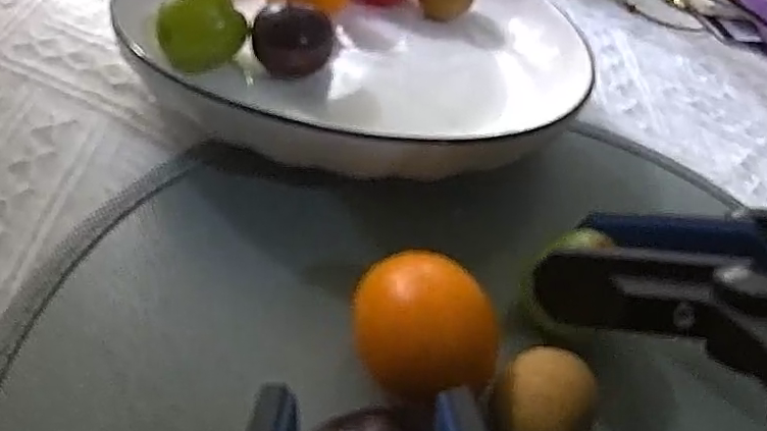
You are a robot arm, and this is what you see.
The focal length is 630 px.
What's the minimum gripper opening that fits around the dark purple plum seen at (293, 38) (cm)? 2.8 cm
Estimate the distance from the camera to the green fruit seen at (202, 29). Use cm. 18.8 cm
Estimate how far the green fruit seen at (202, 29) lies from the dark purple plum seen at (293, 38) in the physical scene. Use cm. 3.0 cm
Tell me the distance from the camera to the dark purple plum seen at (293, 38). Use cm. 19.3 cm
